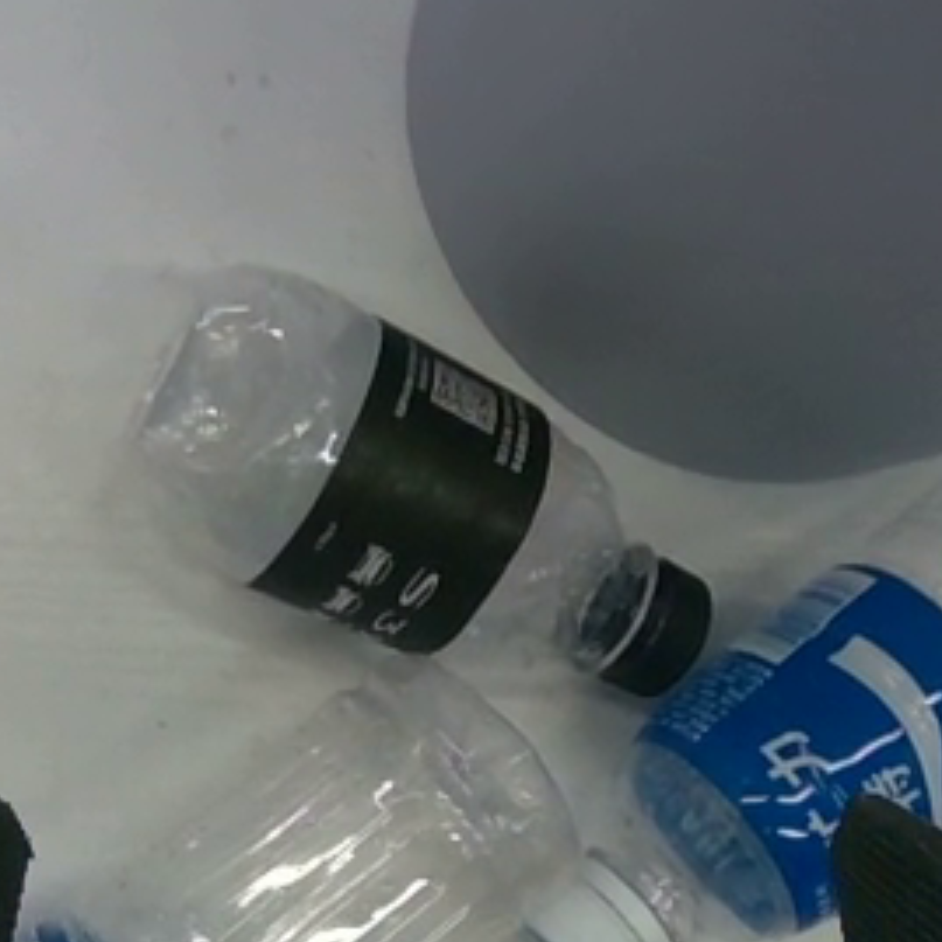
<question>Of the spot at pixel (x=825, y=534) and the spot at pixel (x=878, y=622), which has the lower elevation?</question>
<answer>the spot at pixel (x=825, y=534)</answer>
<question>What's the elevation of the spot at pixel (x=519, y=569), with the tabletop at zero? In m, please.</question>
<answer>0.053 m</answer>
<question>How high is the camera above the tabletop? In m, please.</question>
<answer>0.322 m</answer>
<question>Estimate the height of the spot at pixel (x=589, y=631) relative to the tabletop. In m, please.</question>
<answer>0.025 m</answer>
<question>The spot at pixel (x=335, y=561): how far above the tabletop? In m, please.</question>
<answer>0.053 m</answer>
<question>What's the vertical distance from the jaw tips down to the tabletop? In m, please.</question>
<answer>0.175 m</answer>
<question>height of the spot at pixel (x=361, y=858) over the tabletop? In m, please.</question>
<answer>0.063 m</answer>
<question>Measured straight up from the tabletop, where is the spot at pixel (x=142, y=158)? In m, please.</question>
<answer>0.000 m</answer>
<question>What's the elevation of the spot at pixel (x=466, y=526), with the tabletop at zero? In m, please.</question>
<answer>0.060 m</answer>
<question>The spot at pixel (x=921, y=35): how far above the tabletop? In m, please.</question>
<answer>0.187 m</answer>
